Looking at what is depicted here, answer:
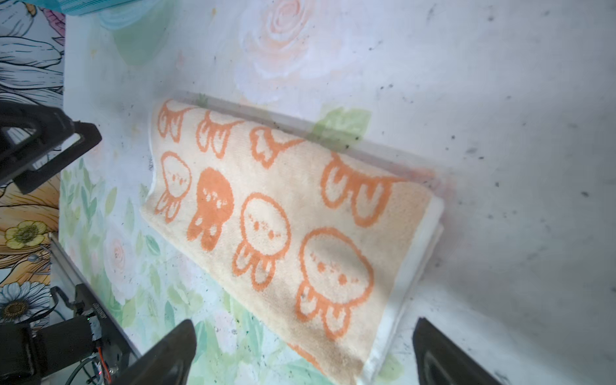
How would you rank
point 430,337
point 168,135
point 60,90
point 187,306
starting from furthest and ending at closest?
point 60,90 → point 187,306 → point 168,135 → point 430,337

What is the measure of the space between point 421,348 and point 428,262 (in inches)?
1.86

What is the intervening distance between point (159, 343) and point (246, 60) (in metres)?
0.190

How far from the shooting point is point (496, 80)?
107 millimetres

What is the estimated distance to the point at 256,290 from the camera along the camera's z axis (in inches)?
6.15

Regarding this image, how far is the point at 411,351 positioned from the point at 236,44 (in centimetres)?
24.7

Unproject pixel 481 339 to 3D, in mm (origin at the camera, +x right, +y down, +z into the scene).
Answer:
(86, 69, 108)

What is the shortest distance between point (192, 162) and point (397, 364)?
207 mm

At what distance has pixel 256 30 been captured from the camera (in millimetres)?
183

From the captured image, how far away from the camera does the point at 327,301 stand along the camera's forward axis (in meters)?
0.135

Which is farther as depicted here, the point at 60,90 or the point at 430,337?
the point at 60,90

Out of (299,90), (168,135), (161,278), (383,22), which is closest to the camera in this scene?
(383,22)

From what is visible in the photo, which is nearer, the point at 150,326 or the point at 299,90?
the point at 299,90

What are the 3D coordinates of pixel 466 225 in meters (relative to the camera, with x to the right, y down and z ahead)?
(0.080, 0.016, 0.112)

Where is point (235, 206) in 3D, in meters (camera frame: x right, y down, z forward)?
(-0.057, 0.011, 0.174)

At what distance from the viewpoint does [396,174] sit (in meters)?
0.129

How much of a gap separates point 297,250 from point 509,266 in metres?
0.110

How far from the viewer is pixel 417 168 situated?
12.3cm

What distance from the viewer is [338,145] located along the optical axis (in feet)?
0.483

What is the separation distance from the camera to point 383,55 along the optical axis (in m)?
0.133

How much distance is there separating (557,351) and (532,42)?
12.7 cm

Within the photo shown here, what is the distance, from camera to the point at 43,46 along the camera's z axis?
44.3cm
